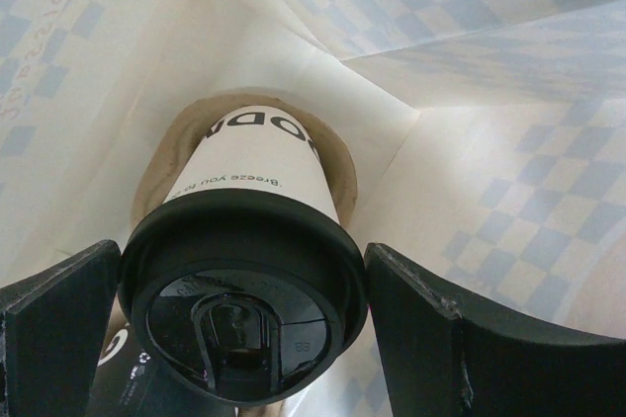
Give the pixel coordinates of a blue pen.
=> I don't see the blue pen anywhere in the frame.
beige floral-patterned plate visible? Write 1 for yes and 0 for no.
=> 0
